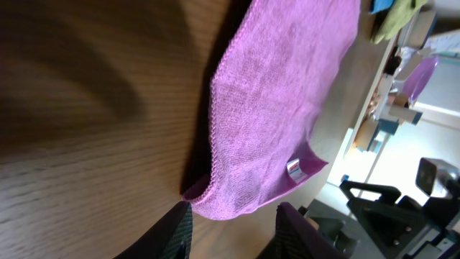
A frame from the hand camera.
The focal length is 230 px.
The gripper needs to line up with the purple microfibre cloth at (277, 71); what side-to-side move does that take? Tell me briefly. About 39 mm right.
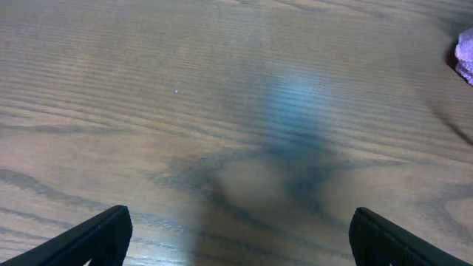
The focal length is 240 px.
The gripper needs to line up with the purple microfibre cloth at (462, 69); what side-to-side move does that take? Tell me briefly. About 234 mm right.
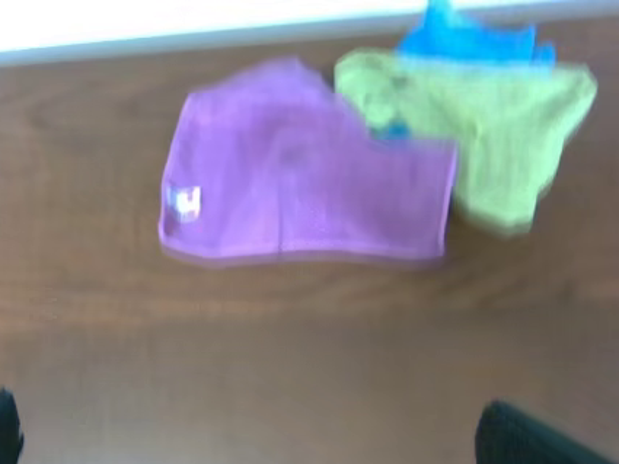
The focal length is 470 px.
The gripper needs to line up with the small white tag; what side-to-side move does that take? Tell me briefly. About 65 mm left.
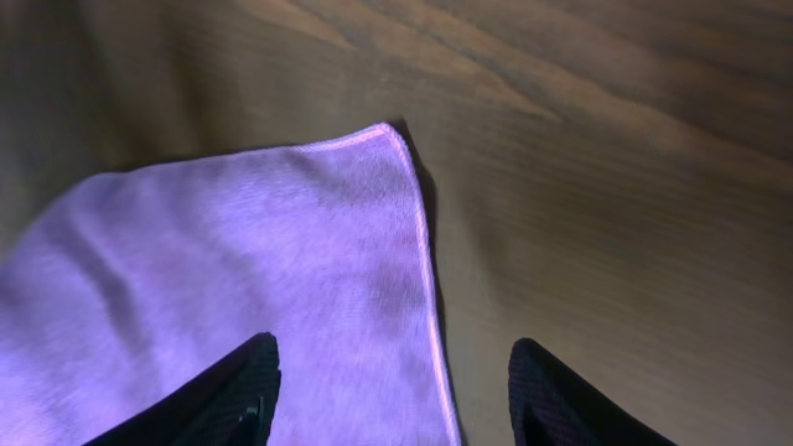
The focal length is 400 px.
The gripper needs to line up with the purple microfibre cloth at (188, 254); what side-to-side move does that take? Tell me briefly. About 106 mm left.
